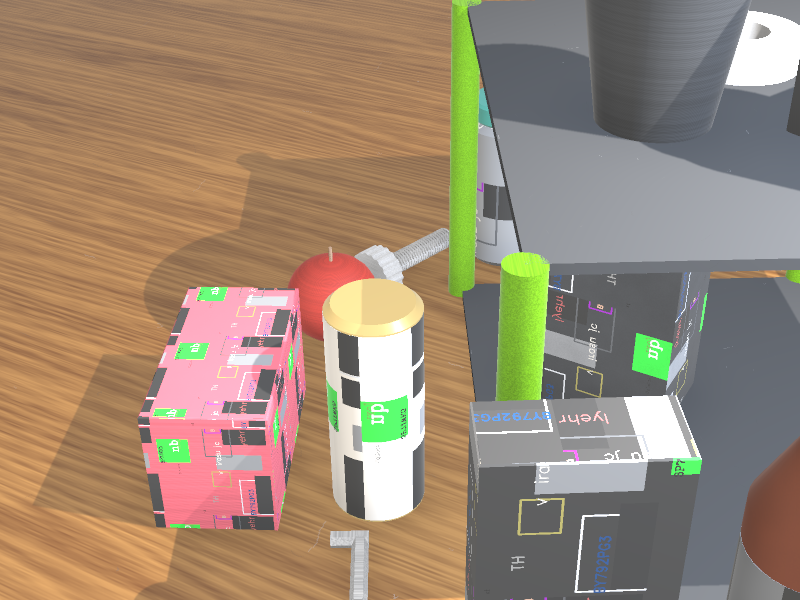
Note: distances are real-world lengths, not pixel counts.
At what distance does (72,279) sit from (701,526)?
503 mm

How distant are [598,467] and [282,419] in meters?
0.272

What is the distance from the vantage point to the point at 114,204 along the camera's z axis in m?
0.974

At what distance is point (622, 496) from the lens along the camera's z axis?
0.421 m

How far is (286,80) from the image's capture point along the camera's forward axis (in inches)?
47.63

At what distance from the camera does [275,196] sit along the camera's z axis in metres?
0.983

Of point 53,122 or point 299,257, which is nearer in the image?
point 299,257

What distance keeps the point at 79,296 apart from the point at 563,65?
0.415m

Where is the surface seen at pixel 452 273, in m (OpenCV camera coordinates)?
(0.039, -0.019, 0.834)

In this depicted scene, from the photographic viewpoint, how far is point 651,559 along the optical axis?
1.442 ft

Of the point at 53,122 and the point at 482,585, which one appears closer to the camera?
the point at 482,585

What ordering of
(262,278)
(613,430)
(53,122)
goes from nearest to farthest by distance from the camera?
(613,430), (262,278), (53,122)

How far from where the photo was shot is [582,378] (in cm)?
70.2

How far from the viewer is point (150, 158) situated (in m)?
1.051

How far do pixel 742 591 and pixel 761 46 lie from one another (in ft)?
0.951

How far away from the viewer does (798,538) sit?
0.438 meters

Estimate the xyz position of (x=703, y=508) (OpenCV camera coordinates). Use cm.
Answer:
(17.1, 11.8, 64.0)

